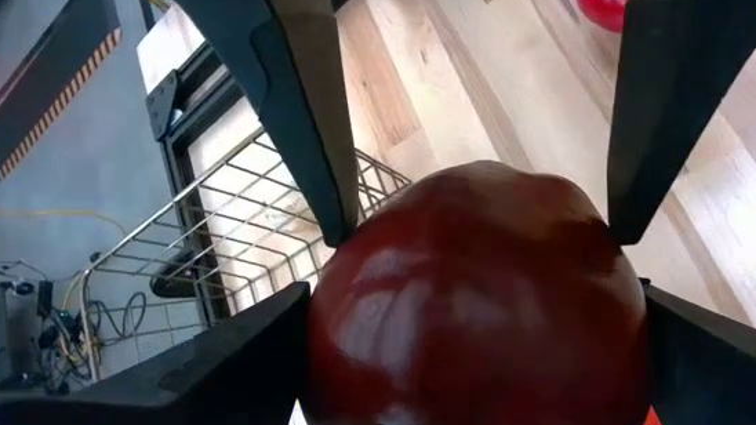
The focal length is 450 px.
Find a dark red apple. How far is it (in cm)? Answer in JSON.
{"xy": [478, 359], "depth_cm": 7.0}
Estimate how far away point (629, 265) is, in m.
0.095
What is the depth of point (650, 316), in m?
0.092
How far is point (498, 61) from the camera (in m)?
0.333
